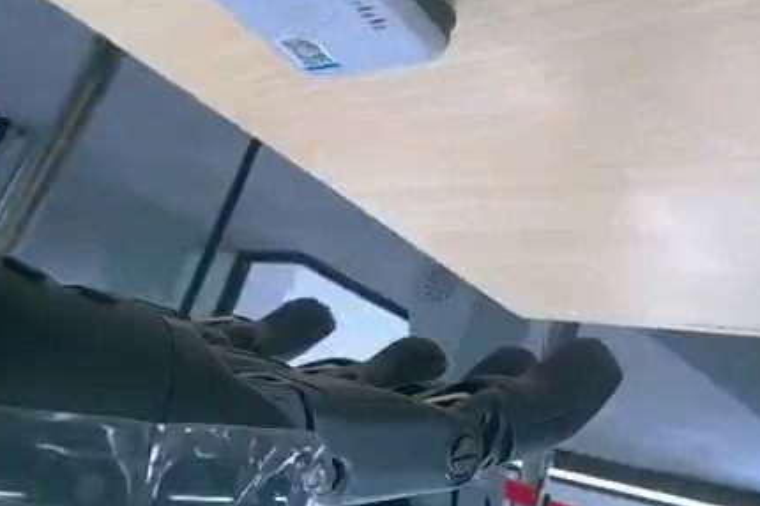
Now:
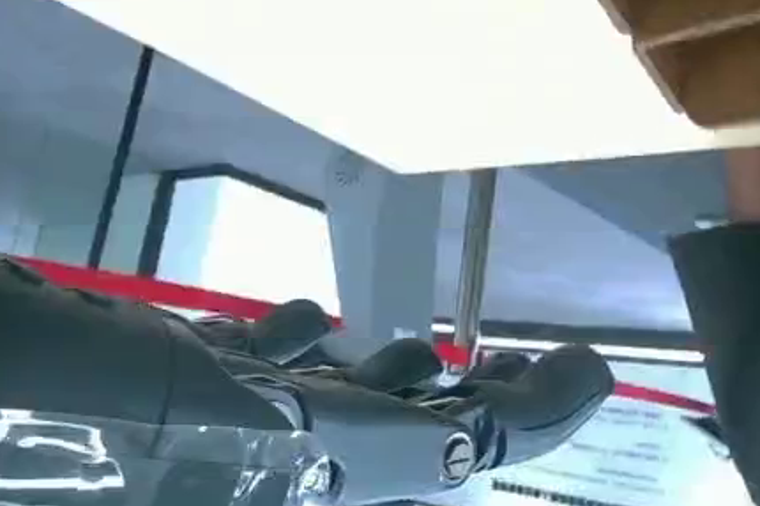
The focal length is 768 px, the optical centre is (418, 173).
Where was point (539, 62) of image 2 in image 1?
[729, 237]
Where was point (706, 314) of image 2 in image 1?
out of view
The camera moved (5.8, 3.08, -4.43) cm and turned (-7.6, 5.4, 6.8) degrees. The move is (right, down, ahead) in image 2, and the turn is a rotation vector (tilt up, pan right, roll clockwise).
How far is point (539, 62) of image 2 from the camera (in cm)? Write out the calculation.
In image 1: (729, 237)
Lens distortion: small
Without the rotation = (729, 237) rotated by (7.6, -5.4, -6.8) degrees = (647, 103)
Parallax in x = 647 - 539 = 108 px
Pixels from centre = 647 - 418 = 229 px
Depth = (focal length · move right - pixels from centre · move ahead) / parallax = (768 · 5.8 - 229 · (-4.43)) / 108 = (4454.4 - (-1014.47)) / 108 = 5468.87 / 108 = 50.6 cm
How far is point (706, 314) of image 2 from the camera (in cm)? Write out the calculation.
In image 1: out of view, so can't triangulate
Depth by eye ≈ 74.3 cm
